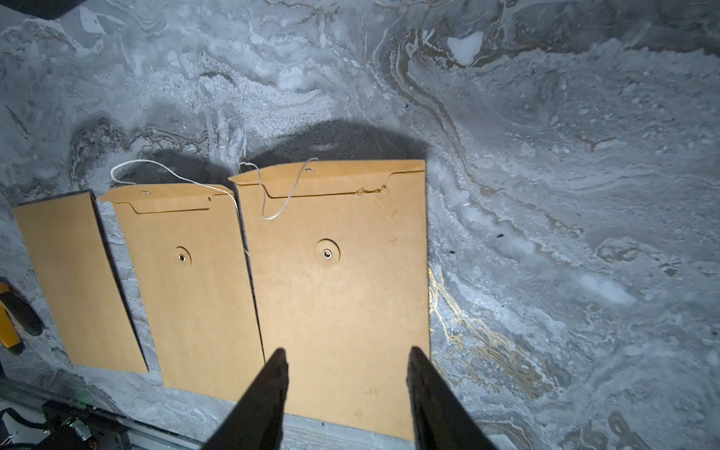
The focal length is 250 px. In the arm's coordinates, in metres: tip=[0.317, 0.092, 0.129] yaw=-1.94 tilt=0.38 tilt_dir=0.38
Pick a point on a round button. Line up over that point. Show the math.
Round button: pixel (326, 247)
Spot straight below the gripper: (388, 256)
Error right in the picture ≈ -0.056 m
Error up in the picture ≈ 0.002 m
Picture right, in the arm's axes = (cos(yaw), sin(yaw)) = (cos(-1.94), sin(-1.94)) = (-0.361, -0.933)
Picture up, in the arm's axes = (-sin(yaw), cos(yaw)) = (0.933, -0.361)
Move = error right × picture right + error up × picture up = -0.056 × (-0.361, -0.933) + 0.002 × (0.933, -0.361) = (0.022, 0.052) m
Target = tip + move = (0.317, 0.092) + (0.022, 0.052) = (0.339, 0.144) m
Distance to move = √(0.022² + 0.052²) = 0.056 m
Lined up before the move (within 0.02 m)? 0.056 ≥ 0.02, so no
